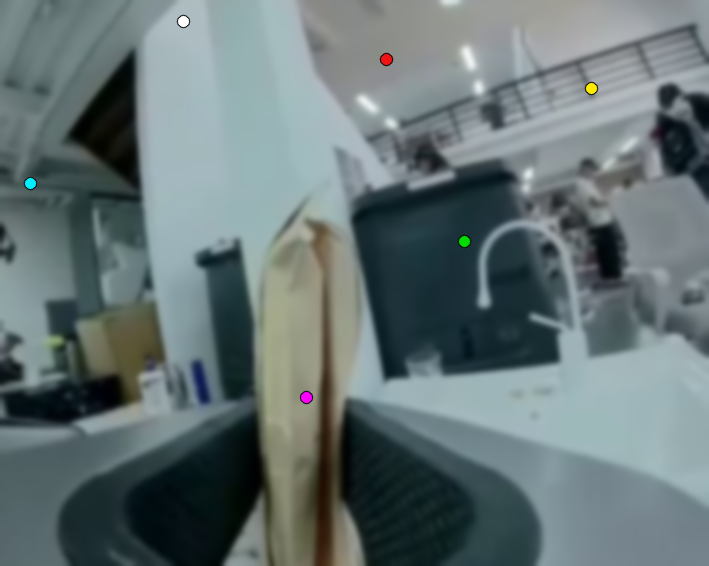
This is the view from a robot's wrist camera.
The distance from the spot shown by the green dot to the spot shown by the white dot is 2.07m.
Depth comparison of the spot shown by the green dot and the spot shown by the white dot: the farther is the spot shown by the white dot.
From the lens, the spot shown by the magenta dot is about 0.09m away.
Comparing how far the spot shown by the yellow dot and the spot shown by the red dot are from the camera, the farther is the spot shown by the red dot.
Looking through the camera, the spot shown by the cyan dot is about 2.37m away.
